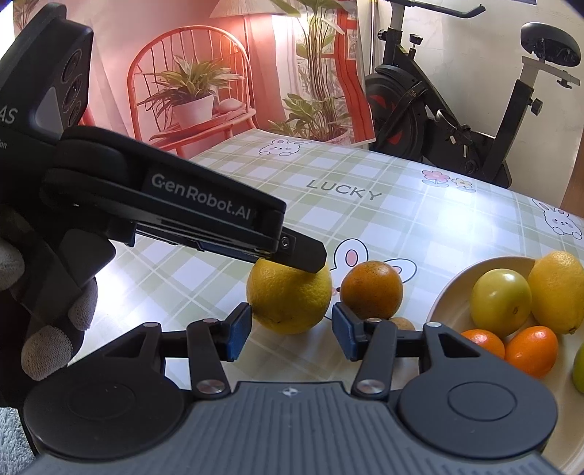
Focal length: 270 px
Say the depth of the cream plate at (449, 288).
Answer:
Relative to the camera, the cream plate at (449, 288) sits at a depth of 158mm.
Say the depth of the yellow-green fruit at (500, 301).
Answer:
Relative to the camera, the yellow-green fruit at (500, 301) sits at a depth of 127mm.
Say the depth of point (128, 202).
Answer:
Relative to the camera, point (128, 202) sits at a depth of 62mm.
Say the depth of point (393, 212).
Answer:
Relative to the camera, point (393, 212) sits at a depth of 273mm.
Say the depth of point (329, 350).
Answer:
Relative to the camera, point (329, 350) sits at a depth of 169mm.
